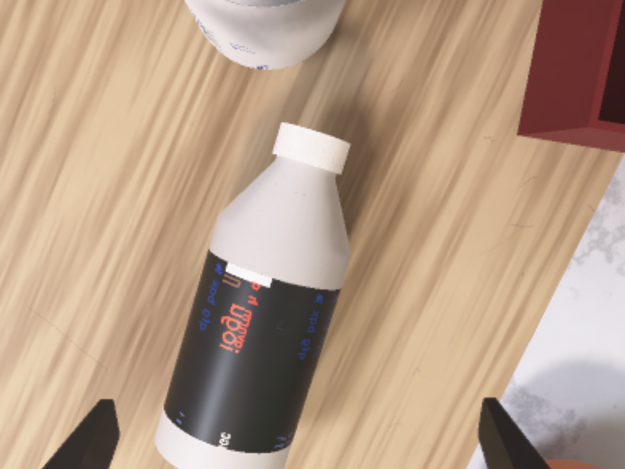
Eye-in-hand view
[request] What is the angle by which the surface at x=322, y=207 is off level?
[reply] 42°
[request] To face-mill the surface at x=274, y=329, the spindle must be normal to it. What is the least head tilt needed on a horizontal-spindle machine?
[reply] 80°
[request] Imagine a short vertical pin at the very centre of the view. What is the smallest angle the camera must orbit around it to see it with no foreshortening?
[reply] 83°
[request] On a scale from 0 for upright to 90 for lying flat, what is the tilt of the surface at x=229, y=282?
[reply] 55°
